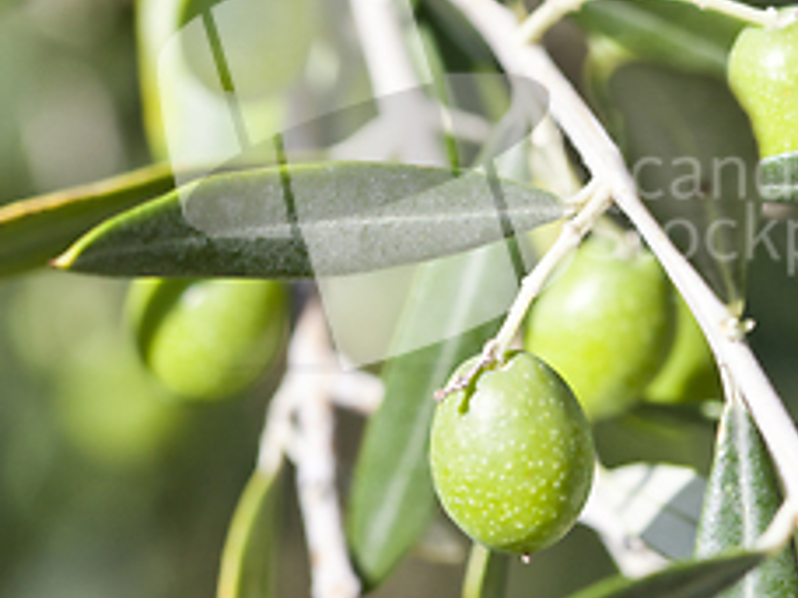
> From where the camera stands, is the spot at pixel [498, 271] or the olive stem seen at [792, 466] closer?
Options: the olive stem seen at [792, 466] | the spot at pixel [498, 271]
the olive stem seen at [792, 466]
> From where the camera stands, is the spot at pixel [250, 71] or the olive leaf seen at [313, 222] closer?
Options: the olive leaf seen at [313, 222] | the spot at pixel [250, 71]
the olive leaf seen at [313, 222]
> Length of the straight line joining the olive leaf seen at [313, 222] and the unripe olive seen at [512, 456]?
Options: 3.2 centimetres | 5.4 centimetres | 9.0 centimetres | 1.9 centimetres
3.2 centimetres
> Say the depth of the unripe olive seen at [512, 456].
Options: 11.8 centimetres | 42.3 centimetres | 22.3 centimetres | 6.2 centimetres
22.3 centimetres
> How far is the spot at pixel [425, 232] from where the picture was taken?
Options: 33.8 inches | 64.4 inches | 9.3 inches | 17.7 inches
9.3 inches
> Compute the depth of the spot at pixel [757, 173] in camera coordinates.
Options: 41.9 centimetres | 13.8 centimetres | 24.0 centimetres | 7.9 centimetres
24.0 centimetres
